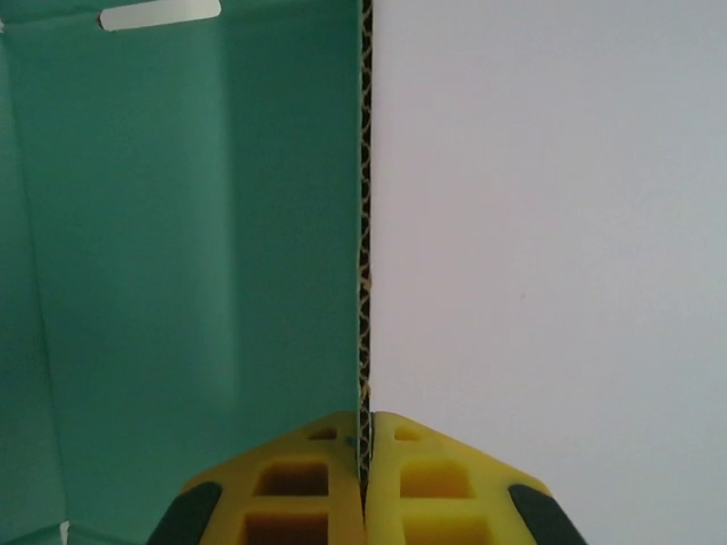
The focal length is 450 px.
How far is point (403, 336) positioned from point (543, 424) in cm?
17.6

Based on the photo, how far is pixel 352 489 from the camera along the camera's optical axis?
0.209 feet

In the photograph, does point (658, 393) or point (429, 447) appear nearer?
point (429, 447)

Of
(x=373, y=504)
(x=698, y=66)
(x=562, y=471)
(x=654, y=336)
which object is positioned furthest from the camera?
(x=562, y=471)

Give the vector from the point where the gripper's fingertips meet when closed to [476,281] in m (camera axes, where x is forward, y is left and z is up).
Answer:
(0.376, -0.116, 0.026)

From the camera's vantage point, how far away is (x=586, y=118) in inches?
15.92

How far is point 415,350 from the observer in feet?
1.68

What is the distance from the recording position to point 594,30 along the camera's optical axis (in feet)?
1.27

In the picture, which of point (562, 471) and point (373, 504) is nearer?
point (373, 504)

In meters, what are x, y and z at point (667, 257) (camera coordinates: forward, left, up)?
(0.398, -0.273, 0.013)

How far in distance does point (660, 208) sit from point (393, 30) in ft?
1.01

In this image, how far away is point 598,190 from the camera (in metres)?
0.41

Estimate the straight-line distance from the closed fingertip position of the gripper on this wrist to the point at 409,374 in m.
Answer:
0.44

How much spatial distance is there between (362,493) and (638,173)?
429mm

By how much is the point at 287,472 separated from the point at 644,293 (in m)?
0.43

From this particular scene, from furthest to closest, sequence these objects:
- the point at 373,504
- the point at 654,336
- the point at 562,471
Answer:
the point at 562,471
the point at 654,336
the point at 373,504

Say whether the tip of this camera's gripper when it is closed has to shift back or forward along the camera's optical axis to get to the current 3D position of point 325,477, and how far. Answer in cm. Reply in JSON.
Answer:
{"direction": "back", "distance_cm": 2.2}

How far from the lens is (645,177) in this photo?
39.4cm

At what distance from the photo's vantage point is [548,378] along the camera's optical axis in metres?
0.46

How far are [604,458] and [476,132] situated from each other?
359 millimetres

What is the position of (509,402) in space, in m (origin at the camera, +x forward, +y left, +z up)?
(0.482, -0.156, -0.142)

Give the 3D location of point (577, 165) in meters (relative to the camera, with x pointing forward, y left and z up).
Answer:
(0.414, -0.199, 0.100)

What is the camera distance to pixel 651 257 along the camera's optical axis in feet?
1.32

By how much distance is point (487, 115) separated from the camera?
0.43m

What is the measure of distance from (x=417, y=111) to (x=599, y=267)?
0.779 feet

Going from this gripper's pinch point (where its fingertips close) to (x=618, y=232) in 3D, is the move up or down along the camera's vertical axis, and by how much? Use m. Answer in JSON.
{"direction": "up", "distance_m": 0.073}

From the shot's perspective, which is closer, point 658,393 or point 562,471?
point 658,393
